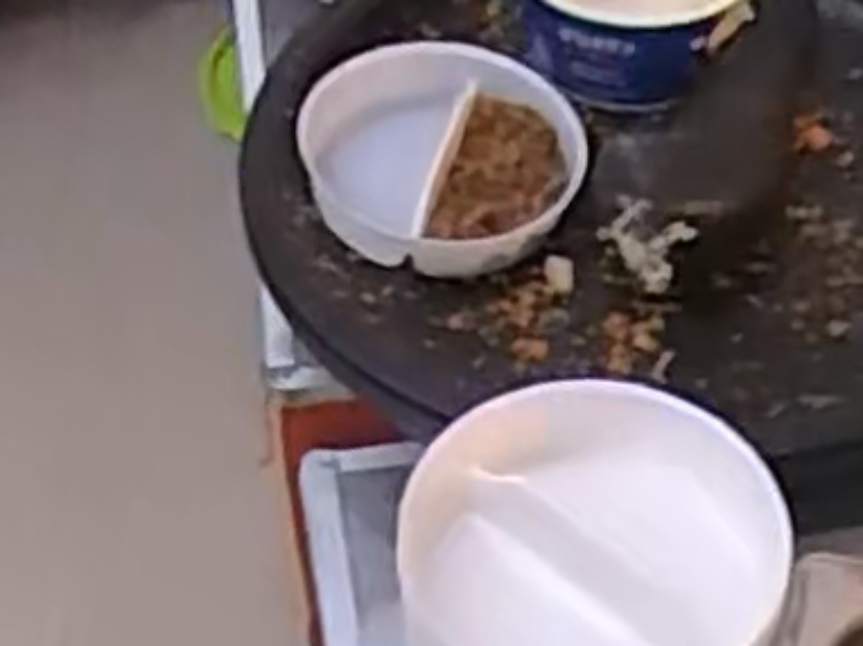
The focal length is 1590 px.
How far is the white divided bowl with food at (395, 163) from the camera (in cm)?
72.1
